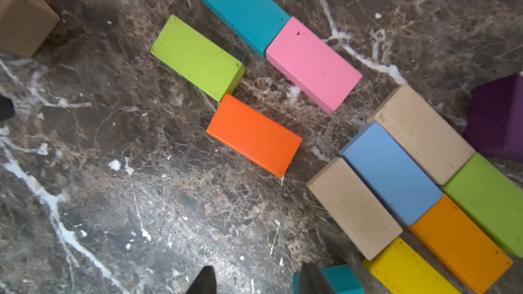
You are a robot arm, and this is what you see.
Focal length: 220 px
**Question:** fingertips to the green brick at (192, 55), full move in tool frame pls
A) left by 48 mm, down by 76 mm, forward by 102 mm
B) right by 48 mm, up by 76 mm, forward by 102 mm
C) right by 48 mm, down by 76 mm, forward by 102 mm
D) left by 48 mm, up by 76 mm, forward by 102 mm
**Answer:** D) left by 48 mm, up by 76 mm, forward by 102 mm

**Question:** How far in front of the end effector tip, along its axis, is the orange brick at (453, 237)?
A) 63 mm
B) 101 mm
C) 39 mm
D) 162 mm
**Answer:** C) 39 mm

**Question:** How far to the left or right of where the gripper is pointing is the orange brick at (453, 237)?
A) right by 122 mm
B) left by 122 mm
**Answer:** A) right by 122 mm

